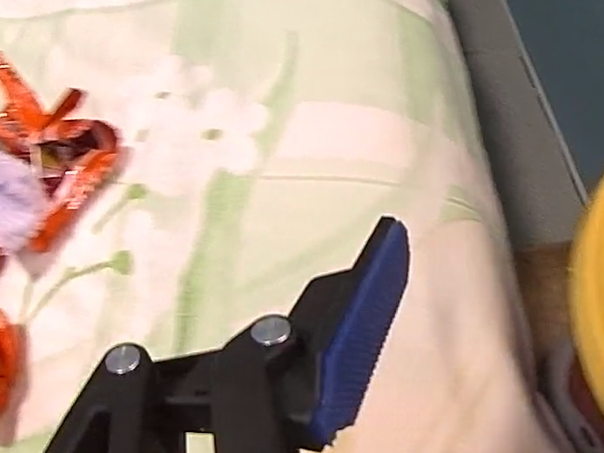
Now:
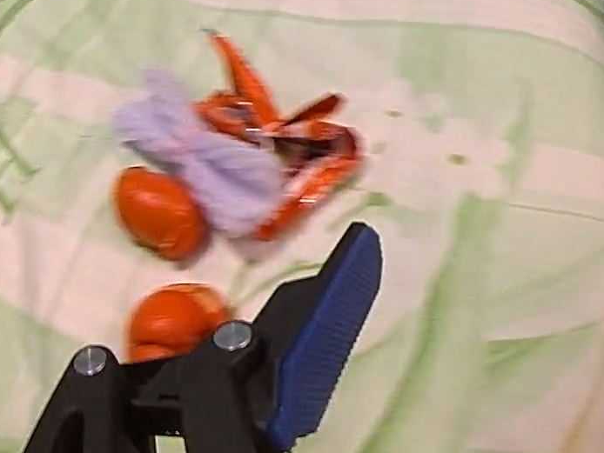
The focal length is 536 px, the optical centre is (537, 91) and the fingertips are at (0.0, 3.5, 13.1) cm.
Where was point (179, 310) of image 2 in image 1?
out of view
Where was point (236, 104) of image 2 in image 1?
[11, 116]
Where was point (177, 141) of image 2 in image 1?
out of view
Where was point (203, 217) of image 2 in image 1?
out of view
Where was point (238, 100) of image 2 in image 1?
[12, 111]
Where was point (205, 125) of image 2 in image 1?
out of view
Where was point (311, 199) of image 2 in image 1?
[75, 202]
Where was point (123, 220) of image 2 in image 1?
out of view
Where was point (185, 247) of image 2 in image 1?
out of view
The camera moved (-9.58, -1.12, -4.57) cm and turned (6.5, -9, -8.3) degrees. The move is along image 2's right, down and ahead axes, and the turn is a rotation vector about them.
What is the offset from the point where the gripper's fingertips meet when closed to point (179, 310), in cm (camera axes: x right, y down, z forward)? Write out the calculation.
Same point in image 1: out of view, so can't triangulate
Estimated depth: about 18.8 cm
Right of the camera: about -16.3 cm
Down from the camera: about 9.9 cm
Offset = (right, down, depth) - fingertips = (-16.3, 9.9, 18.8) - (0.0, 3.5, 13.1) = (-16.3, 6.4, 5.7) cm
Would closing now pinch that exact spot? no
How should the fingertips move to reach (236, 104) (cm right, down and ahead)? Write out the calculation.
Same point in image 1: (11, 116)
Lens distortion: too large to triangulate
Estimated depth: about 30.0 cm
Right of the camera: about -19.0 cm
Down from the camera: about 0.8 cm
Offset = (right, down, depth) - fingertips = (-19.0, 0.8, 30.0) - (0.0, 3.5, 13.1) = (-19.0, -2.7, 16.9) cm
Would closing now pinch that exact spot? no
